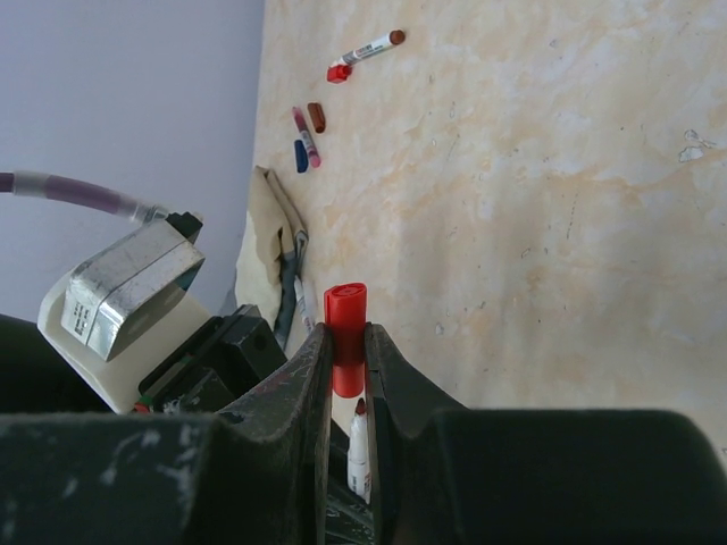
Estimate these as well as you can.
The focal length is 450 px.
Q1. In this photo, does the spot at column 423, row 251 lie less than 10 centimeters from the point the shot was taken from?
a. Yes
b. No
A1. b.

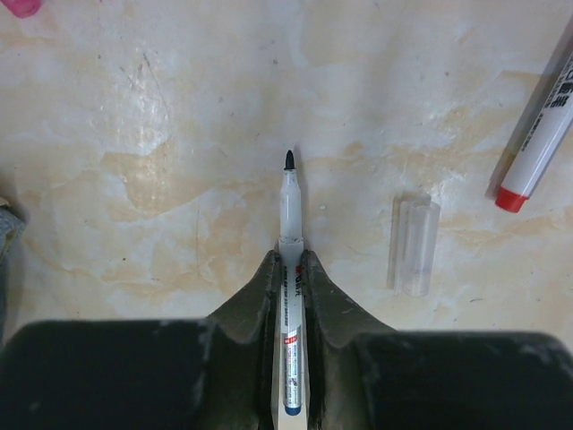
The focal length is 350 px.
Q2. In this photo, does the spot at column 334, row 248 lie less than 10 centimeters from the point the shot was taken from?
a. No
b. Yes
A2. a.

